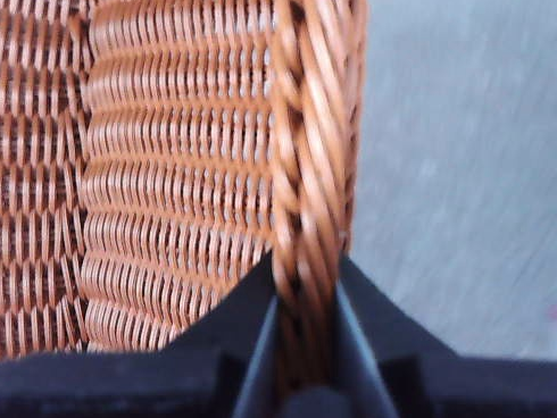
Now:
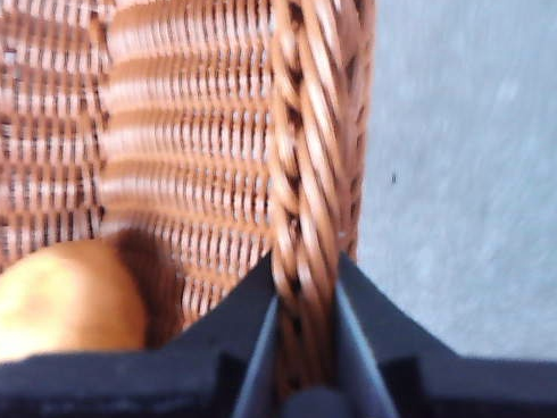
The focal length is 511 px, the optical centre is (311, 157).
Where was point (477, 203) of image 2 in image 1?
[394, 258]
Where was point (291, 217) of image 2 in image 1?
moved
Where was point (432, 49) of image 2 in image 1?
[373, 123]
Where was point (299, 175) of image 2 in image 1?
moved
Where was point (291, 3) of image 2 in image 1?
moved
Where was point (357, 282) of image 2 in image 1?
on the gripper
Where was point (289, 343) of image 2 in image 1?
on the gripper
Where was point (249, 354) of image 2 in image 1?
on the gripper
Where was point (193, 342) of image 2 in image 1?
on the gripper
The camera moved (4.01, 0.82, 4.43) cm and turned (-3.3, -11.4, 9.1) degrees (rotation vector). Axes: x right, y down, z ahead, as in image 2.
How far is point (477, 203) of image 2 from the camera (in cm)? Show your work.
Same point in image 1: (394, 258)
Lens distortion: small
With the camera's turn undone = (394, 258) rotated by (3.3, 11.4, -9.1) degrees = (515, 209)
Disparity in x = 515 - 477 = 38 px
Pixels from centre = 515 - 311 = 204 px
Depth = (focal length * move right - pixels from centre * move ahead) / disparity = (511 * 4.01 - 204 * 4.43) / 38 = (2049.11 - 903.72) / 38 = 1145.39 / 38 = 30.1 cm
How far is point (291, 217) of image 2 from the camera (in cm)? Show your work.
Same point in image 1: it moved, so can't triangulate
Depth ~ 10.1 cm
